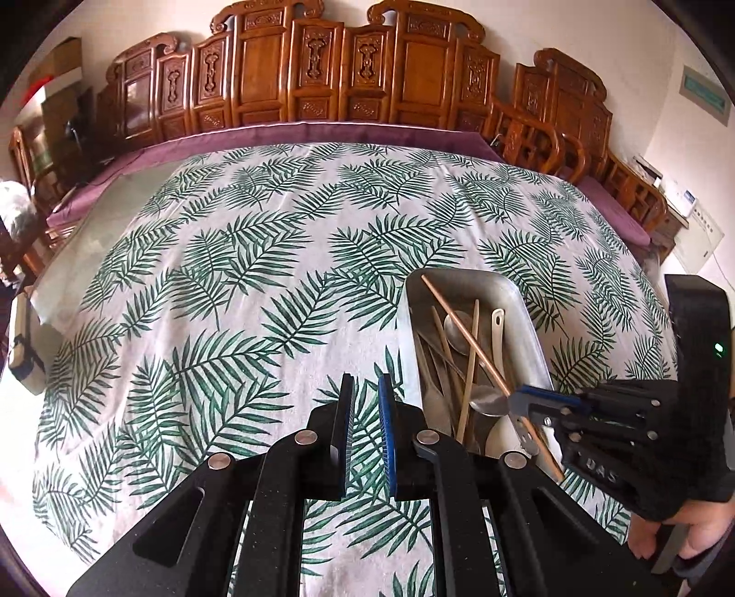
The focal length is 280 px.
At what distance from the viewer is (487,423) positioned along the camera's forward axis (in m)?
0.216

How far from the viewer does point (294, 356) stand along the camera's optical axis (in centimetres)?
25.5

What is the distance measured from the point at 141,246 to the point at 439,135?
1.101 meters

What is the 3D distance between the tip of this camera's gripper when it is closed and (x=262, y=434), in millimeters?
136

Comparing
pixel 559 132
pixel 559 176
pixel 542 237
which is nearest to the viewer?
pixel 542 237

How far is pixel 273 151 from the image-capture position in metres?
0.521

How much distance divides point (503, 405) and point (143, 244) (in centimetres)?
52.1

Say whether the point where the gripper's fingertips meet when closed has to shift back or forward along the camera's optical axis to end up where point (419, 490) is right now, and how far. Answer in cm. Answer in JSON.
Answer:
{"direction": "back", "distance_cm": 6.7}

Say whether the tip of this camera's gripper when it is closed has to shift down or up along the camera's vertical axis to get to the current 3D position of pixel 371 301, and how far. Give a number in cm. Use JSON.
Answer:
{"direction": "up", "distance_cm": 4.6}

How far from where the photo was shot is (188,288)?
291mm

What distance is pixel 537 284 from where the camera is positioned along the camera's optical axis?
34.3 centimetres

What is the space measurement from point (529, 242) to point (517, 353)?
0.248m

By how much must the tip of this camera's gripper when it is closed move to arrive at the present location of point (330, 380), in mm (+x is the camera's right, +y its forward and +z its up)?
(-32, 115, -26)

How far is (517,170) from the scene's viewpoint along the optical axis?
581 mm

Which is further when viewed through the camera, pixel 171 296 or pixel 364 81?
pixel 364 81

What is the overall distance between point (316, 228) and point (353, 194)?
109 mm

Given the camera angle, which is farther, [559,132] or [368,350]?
[559,132]

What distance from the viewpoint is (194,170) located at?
47.2 cm

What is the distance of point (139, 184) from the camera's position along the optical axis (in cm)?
45.1

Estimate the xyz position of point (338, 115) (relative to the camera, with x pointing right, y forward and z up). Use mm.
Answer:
(-123, 1001, 848)

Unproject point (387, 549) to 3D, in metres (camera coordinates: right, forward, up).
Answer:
(0.016, 0.162, -0.183)

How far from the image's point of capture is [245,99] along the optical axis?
0.899 m

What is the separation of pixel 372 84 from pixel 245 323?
1174 mm

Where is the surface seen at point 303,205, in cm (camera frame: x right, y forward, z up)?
(-9.6, 39.7, 16.1)

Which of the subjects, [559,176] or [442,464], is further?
[559,176]

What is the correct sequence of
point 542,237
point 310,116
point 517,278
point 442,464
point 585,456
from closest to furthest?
point 442,464 < point 585,456 < point 517,278 < point 542,237 < point 310,116

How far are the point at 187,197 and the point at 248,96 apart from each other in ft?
2.968
